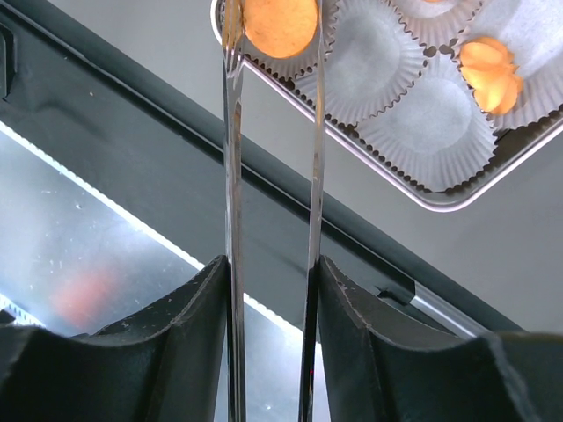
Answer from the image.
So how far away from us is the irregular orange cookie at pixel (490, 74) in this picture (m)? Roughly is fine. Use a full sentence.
The range from the camera to the irregular orange cookie at pixel (490, 74) is 0.17 metres.
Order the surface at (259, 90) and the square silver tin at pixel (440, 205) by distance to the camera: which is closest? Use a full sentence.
Measured from the camera, the closer of the surface at (259, 90) and the square silver tin at pixel (440, 205) is the square silver tin at pixel (440, 205).
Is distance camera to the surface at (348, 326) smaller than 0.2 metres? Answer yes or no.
yes
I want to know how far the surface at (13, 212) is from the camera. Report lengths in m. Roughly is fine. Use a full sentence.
The estimated depth of the surface at (13, 212) from the camera is 0.45 metres.
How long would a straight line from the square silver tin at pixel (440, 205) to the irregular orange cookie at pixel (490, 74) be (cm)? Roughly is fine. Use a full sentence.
Going straight from the square silver tin at pixel (440, 205) to the irregular orange cookie at pixel (490, 74) covers 7 centimetres.
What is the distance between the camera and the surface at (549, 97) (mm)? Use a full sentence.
The estimated depth of the surface at (549, 97) from the camera is 176 millimetres.
